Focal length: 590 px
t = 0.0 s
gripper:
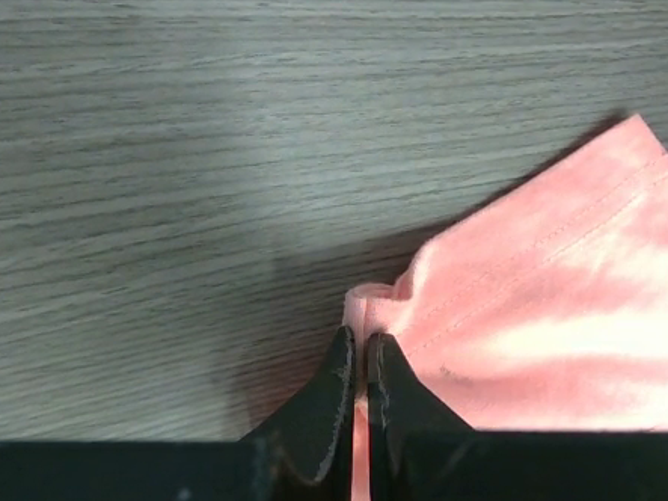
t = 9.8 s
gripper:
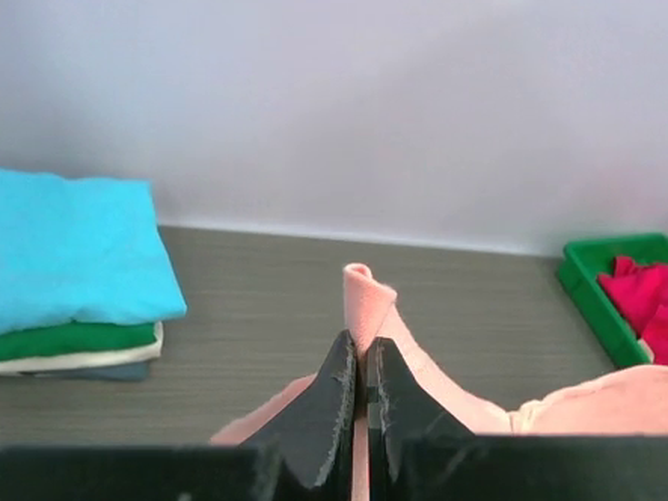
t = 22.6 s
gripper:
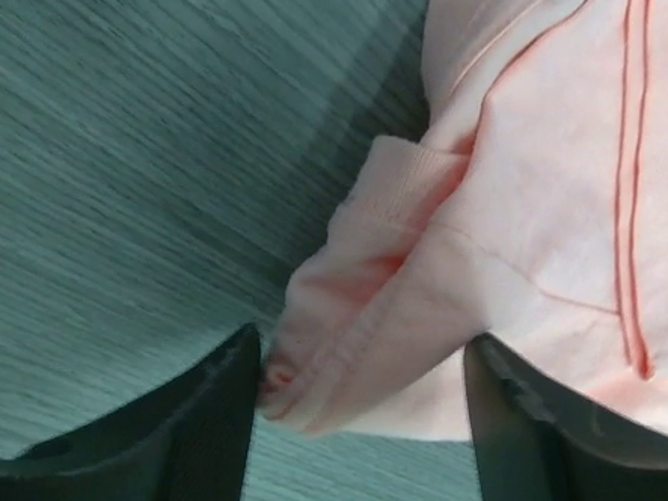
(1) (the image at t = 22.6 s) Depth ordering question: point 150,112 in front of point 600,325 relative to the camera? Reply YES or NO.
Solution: YES
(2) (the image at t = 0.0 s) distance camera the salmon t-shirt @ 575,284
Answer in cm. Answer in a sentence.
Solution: It's roughly 18.9 cm from the lens.
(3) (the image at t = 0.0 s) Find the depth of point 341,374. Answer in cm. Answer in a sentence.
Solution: Its depth is about 11.1 cm.
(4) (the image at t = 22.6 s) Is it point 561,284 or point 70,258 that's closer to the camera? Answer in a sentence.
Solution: Point 70,258 is nearer.
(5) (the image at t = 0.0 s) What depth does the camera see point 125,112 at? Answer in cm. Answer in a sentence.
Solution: The depth is 13.4 cm.
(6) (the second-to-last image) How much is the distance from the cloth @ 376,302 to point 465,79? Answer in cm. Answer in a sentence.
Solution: My estimate is 65.5 cm.
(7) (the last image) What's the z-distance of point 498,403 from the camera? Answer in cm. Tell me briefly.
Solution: Around 10.9 cm.
